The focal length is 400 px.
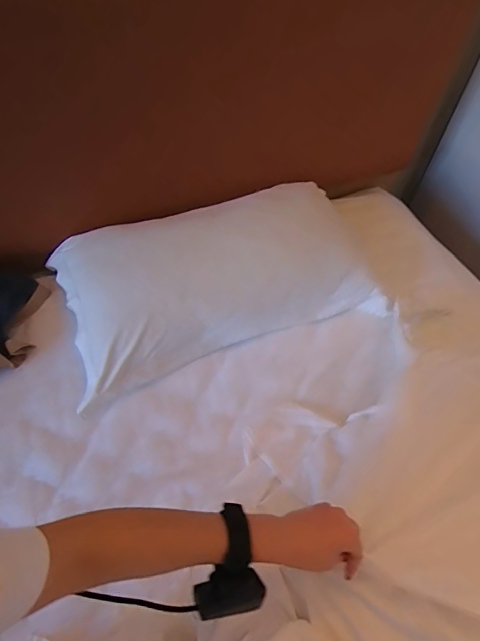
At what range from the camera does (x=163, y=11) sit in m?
0.525

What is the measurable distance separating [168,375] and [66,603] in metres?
0.423

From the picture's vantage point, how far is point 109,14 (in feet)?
1.344

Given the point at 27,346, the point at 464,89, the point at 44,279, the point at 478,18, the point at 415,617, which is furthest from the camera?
the point at 464,89

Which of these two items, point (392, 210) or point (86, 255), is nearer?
point (86, 255)

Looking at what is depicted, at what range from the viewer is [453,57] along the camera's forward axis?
117.1 centimetres

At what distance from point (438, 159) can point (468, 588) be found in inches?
55.58

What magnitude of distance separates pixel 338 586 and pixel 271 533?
15.0cm

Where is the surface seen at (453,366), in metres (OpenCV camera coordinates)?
(0.369, 0.080, 0.687)

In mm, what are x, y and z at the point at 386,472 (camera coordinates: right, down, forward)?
(210, 218, 567)

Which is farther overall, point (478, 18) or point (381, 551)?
point (478, 18)

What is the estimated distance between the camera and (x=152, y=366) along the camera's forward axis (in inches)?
32.87

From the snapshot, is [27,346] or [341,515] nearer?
[341,515]

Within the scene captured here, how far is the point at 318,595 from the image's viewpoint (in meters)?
0.485

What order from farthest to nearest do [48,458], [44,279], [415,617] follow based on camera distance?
[44,279] → [48,458] → [415,617]

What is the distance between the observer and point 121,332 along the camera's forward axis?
81.9cm

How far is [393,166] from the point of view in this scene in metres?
1.377

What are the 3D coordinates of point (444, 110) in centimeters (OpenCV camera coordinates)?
(68.2, -70.0, 132.1)

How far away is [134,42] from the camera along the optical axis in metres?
0.492

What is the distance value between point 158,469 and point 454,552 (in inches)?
20.12

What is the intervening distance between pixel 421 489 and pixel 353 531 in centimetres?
14.1

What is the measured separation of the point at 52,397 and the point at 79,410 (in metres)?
0.067

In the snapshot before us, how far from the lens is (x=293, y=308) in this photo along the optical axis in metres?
0.920
